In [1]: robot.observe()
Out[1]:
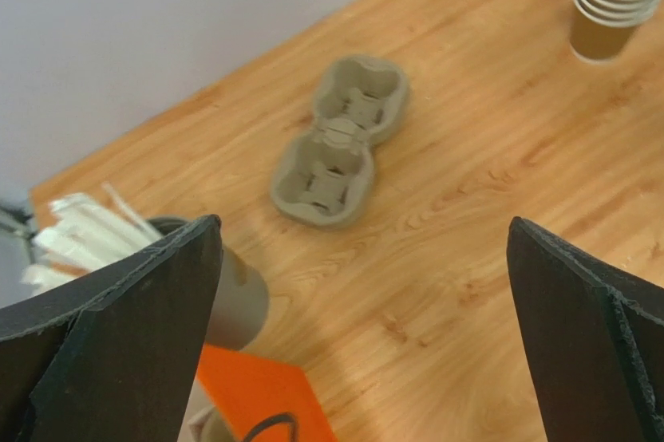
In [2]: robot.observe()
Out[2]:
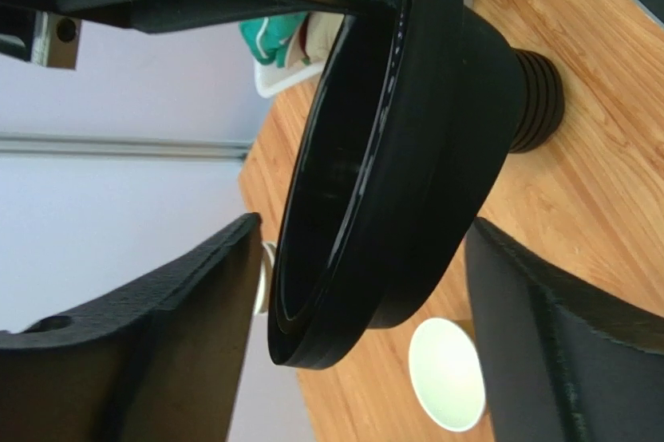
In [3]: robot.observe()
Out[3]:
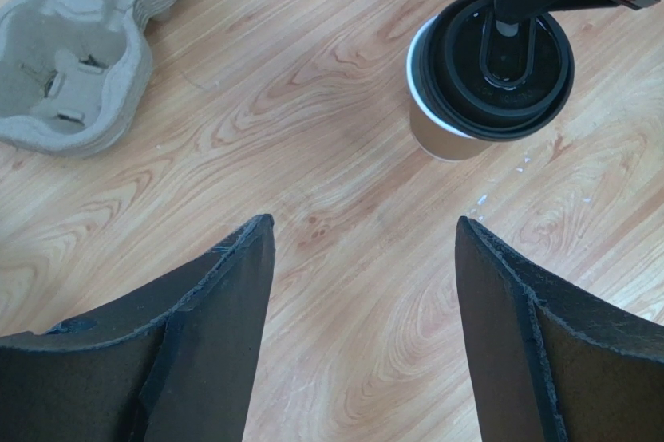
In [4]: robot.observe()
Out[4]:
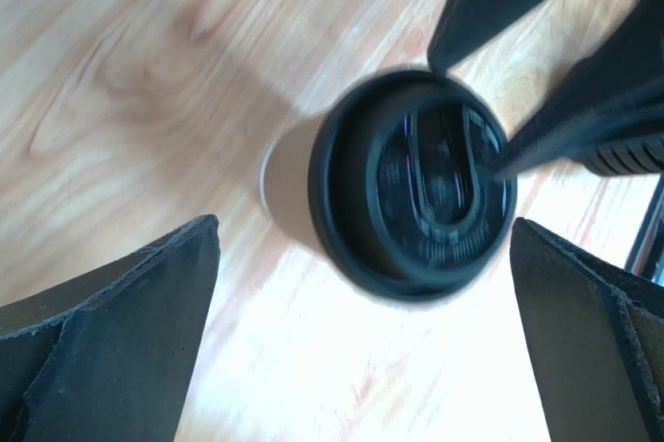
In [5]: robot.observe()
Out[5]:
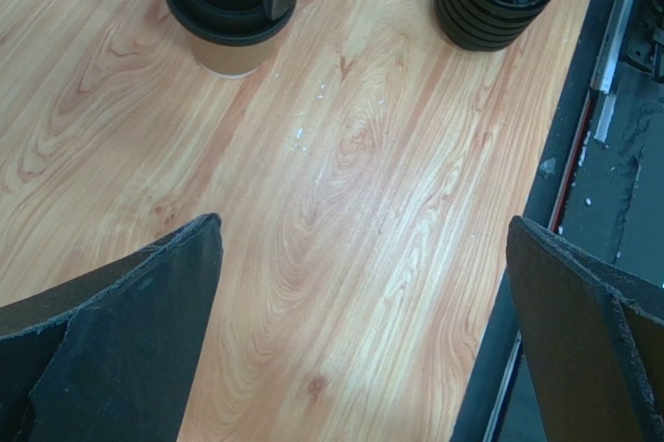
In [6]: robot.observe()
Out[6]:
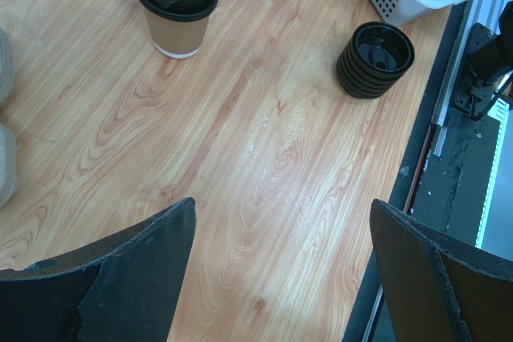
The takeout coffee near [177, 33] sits 12.1 inches from the gripper's fingertips.
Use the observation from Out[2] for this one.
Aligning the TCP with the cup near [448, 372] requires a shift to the right.
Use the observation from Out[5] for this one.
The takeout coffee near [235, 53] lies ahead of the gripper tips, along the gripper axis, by 8.5 inches.
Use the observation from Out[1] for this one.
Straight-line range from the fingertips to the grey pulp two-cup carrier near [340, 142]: 17.0 inches.
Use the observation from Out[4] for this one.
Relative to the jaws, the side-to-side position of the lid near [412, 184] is 0.6 inches to the right.
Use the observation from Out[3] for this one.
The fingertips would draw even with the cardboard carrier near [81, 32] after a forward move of 8.5 inches.
